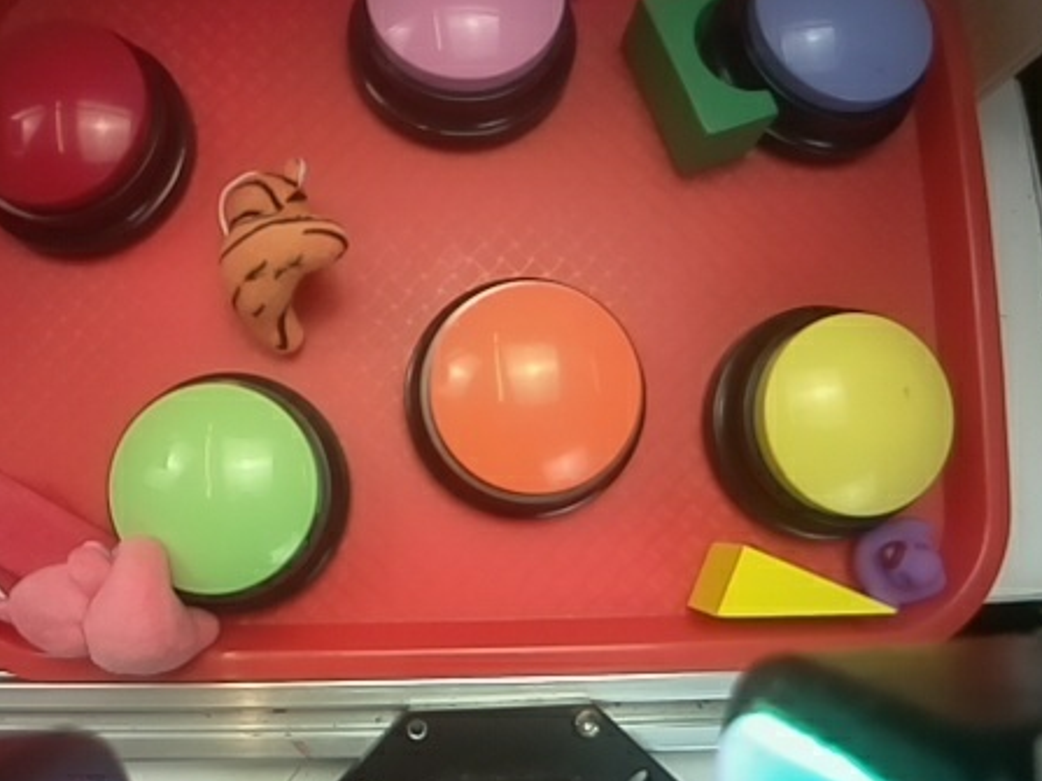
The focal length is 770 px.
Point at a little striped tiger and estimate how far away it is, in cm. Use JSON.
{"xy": [280, 250], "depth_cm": 24.6}
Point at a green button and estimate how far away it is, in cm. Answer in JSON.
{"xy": [222, 486], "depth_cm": 25.5}
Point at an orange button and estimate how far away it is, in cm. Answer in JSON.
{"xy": [525, 390], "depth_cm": 25.7}
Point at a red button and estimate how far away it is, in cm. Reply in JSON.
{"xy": [73, 124], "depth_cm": 25.8}
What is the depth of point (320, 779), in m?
0.28
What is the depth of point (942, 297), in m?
0.29
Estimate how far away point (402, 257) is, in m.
0.29
